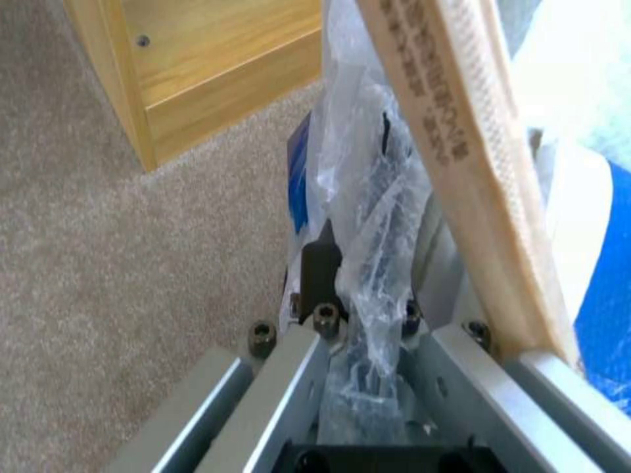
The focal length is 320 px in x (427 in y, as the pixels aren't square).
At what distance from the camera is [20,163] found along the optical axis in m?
0.393

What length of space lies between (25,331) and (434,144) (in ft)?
1.448

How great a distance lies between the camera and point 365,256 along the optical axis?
99 mm

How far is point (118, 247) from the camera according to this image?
0.388 metres

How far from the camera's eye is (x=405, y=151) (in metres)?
0.105

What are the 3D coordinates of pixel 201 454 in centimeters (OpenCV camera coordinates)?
(-2.4, 3.5, 6.8)

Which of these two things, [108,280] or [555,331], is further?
[108,280]

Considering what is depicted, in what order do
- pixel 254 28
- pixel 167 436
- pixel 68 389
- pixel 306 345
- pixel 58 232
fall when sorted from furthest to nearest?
pixel 254 28, pixel 58 232, pixel 68 389, pixel 306 345, pixel 167 436

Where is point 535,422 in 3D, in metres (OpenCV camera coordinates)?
(0.044, 0.027, 0.063)

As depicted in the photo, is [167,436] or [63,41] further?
[63,41]

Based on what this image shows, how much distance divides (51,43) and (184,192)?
262 mm

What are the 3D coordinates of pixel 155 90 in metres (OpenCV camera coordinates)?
(-0.181, -0.127, 0.364)

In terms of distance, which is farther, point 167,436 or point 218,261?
point 218,261

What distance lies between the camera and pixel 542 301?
0.073 meters

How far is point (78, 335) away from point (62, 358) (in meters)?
0.021

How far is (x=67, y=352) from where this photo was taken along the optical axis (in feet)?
1.119

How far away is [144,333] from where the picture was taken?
1.197ft

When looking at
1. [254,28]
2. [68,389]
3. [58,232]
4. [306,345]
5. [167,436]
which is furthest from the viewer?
[254,28]

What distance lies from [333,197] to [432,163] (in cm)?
5.8

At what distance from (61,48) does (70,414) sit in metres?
0.384

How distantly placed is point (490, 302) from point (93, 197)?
1.500ft

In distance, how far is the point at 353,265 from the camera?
99 millimetres

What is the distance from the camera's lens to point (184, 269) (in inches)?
15.73
